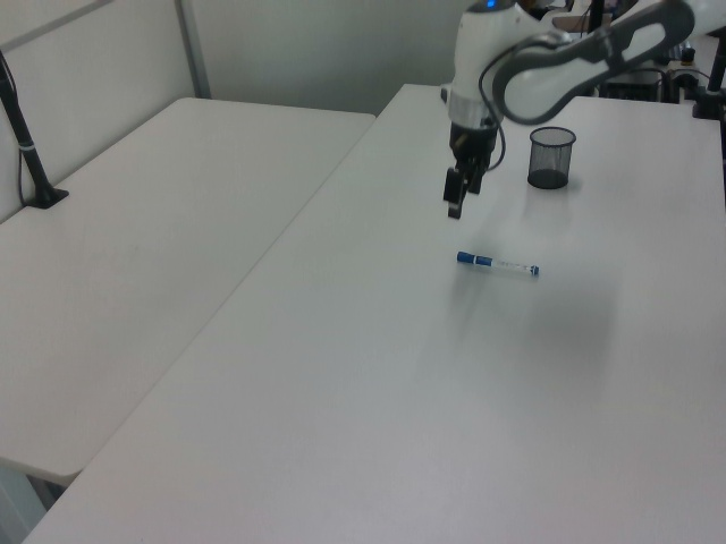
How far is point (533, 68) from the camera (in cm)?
89.5
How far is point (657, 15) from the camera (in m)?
0.831
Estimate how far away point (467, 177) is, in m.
1.126
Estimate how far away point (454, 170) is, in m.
1.090
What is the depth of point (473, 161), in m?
1.121
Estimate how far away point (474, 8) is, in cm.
96.9
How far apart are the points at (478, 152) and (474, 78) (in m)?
0.123
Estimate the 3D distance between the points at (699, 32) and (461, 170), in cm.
38.1
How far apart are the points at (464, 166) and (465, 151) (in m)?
0.027
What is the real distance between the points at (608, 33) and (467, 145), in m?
0.286
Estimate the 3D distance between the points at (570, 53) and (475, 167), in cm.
27.9
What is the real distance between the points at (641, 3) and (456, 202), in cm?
39.0
